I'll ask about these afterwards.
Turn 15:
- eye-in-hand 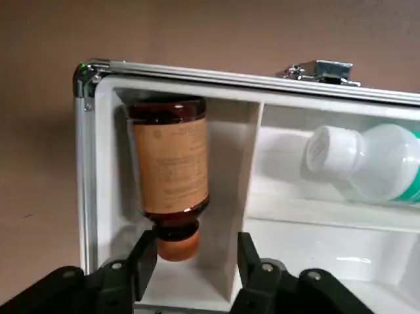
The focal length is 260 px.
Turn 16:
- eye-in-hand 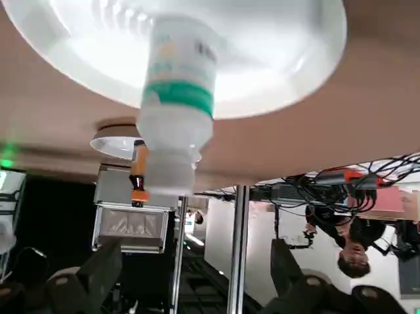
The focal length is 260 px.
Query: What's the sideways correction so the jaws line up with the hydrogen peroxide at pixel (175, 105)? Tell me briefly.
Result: Estimate: 0.4 inches to the left.
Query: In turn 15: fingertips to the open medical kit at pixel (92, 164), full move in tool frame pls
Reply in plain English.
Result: Looks like 2.2 inches to the left, 2.0 inches up and 0.6 inches back.
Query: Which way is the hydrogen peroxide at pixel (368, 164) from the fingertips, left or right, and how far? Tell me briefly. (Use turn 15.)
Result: Close to 3.7 inches to the right.
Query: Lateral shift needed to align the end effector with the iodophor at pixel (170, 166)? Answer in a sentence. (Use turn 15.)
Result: That's 0.4 inches to the left.
